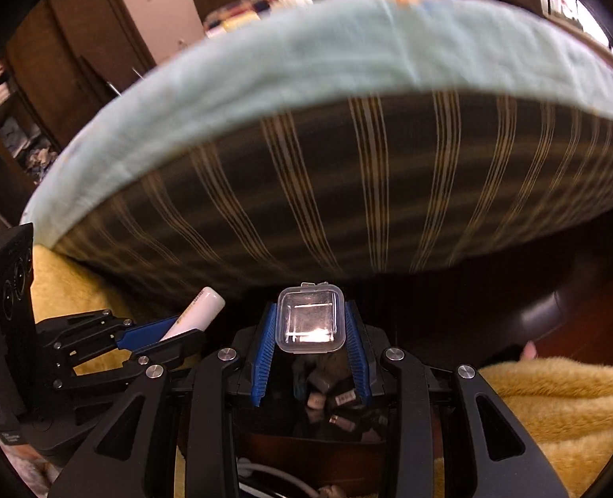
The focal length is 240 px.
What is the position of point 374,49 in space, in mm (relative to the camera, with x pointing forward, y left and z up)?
(76, -29, 86)

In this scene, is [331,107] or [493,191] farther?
[493,191]

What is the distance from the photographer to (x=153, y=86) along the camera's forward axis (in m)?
0.095

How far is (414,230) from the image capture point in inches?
6.09

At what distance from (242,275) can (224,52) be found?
0.559 feet

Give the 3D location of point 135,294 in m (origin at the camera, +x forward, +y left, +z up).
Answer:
(0.265, 0.230, -0.061)

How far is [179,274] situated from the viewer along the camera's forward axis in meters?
0.205

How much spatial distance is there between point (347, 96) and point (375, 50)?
2.8 cm

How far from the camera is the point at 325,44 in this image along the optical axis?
3.10 inches

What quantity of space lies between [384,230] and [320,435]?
0.409m

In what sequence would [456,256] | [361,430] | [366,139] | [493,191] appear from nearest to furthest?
[366,139]
[493,191]
[456,256]
[361,430]

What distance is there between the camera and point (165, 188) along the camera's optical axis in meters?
0.118

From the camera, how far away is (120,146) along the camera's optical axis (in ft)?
0.344

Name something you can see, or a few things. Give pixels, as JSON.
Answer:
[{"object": "clear plastic box", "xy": [310, 319]}]

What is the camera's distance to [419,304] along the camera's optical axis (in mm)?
321

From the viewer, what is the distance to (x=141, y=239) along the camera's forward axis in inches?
5.99

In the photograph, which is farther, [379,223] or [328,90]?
[379,223]

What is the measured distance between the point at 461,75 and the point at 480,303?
0.368 meters
